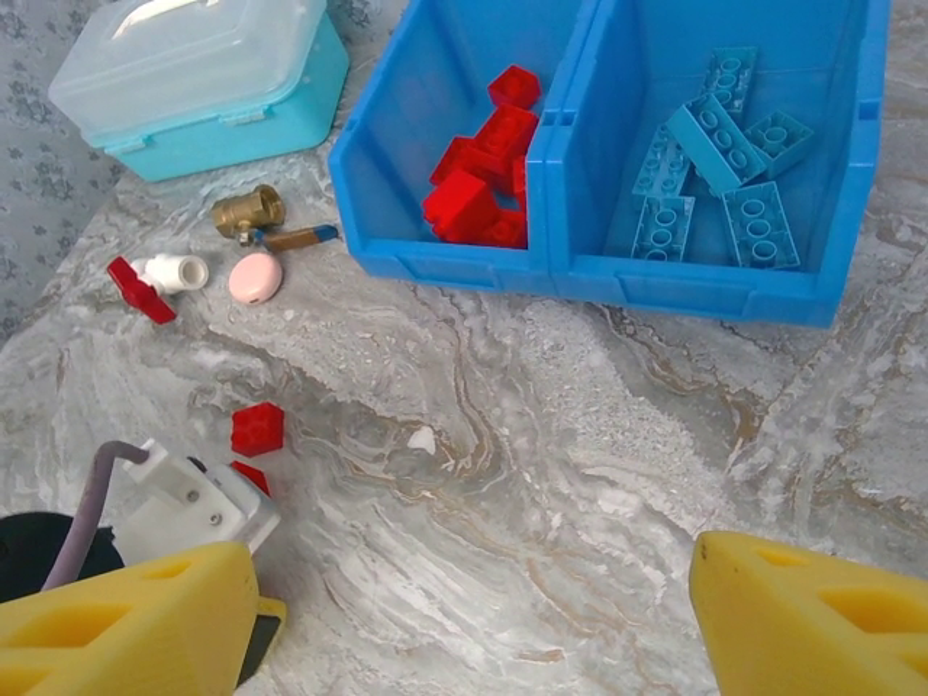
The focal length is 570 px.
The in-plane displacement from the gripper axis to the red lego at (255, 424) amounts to 15.4 cm to the left and 15.5 cm down.
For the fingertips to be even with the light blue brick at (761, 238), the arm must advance 26.4 cm.
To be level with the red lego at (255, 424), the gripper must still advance 28.3 cm.
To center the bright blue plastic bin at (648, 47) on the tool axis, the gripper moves 13.8 cm to the right and 9.7 cm up.
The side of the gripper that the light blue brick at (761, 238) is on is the right.
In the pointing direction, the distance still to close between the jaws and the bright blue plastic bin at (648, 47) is 41.0 cm.
